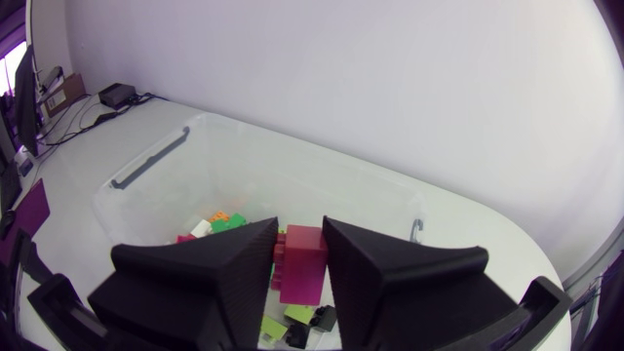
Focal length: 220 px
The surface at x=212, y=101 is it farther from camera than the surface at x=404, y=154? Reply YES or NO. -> YES
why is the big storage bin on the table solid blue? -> It isn't blue, the bin is clear, whitish plastic.
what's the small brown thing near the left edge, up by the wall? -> It looks like a small cardboard box.
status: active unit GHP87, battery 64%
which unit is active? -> GHP87
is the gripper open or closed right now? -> Closed on a brick
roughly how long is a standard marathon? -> About 42.2 km
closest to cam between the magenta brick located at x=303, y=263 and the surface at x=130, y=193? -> The magenta brick located at x=303, y=263
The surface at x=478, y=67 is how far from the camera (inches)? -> 11.3 inches
